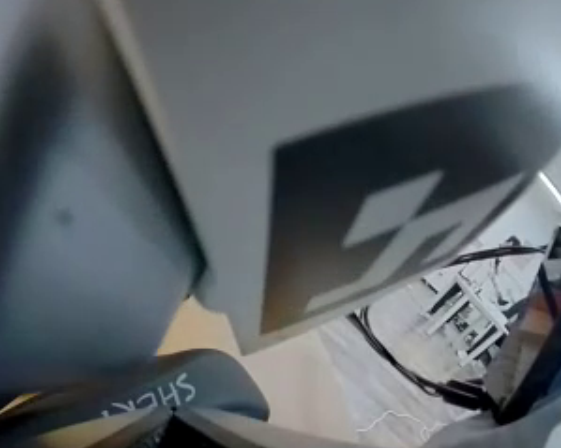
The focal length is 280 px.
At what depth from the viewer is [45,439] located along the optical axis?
1.44 inches

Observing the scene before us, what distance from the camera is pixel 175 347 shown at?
0.608 ft

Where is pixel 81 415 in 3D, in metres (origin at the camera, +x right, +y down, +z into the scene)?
(-0.068, 0.072, 0.071)

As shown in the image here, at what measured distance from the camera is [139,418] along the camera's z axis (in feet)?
0.20

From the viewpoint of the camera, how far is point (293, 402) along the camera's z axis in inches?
8.99

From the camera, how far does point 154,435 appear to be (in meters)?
0.06

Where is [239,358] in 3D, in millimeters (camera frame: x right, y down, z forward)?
(-29, 112, 220)

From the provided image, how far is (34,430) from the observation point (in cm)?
5.6

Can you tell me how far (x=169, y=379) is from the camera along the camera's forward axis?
4.13 inches

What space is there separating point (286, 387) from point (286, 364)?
2.4 cm

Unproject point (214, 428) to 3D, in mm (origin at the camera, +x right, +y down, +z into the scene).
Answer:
(-13, 52, 61)

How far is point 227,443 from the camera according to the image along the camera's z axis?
0.05 metres

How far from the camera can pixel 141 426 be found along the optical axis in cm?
5.6
